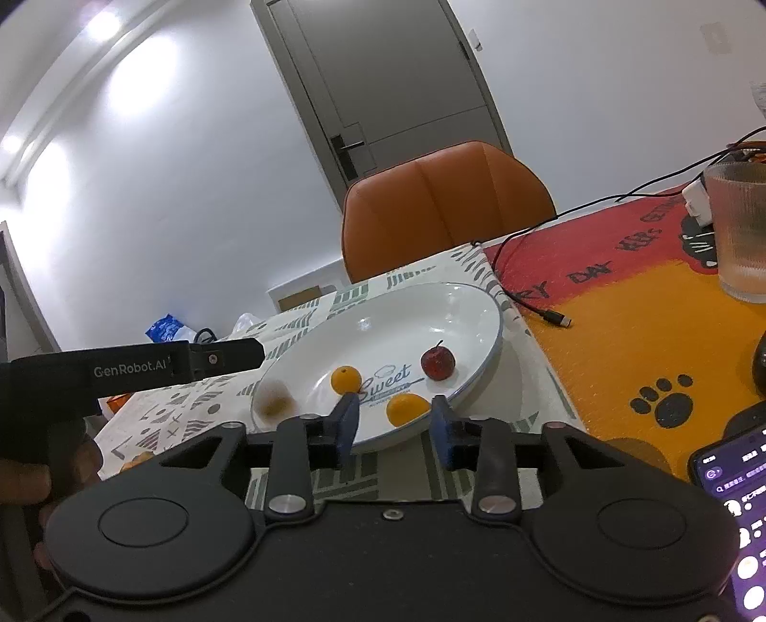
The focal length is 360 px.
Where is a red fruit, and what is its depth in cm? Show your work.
Pixel: (437, 363)
Endpoints: (428, 349), (449, 378)
Size in the image = √((449 - 428)² + (378 - 349)²) = 36 px
Real size ≈ 2.6 cm
Distance from the camera = focal length × real size / size in the image = 360 × 2.6 / 36 = 26.0 cm
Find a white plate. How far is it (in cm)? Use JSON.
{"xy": [473, 306], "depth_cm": 28.5}
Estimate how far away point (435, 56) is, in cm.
138.7
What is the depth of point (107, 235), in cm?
169.9
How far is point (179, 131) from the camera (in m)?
1.497
